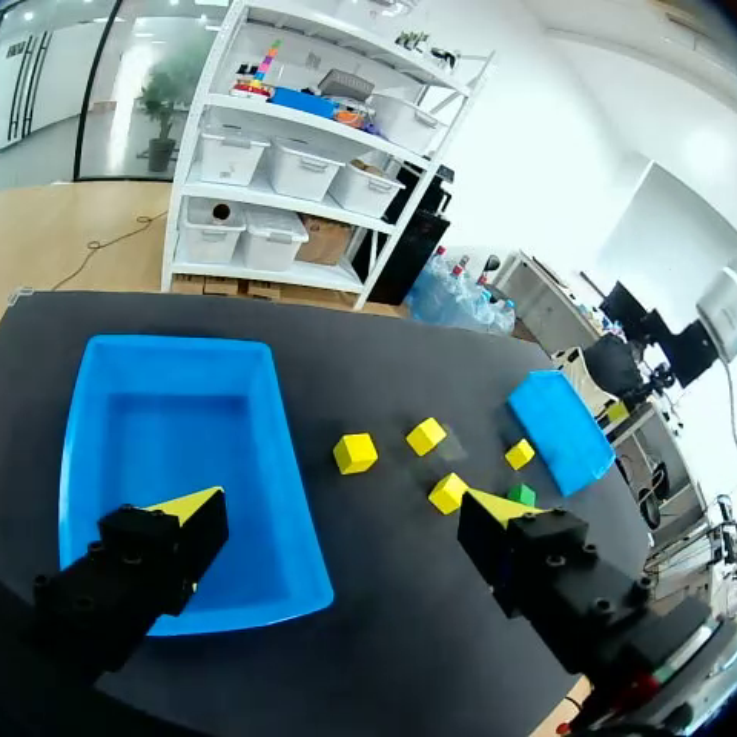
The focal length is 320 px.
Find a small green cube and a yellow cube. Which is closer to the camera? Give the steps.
Small green cube: at (519, 492), depth ≈ 36.0 cm
Yellow cube: at (355, 453), depth ≈ 30.6 cm
Depths: 30.6 < 36.0
Answer: yellow cube
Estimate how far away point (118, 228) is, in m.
1.574
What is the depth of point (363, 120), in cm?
119.3
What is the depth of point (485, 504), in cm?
8.9
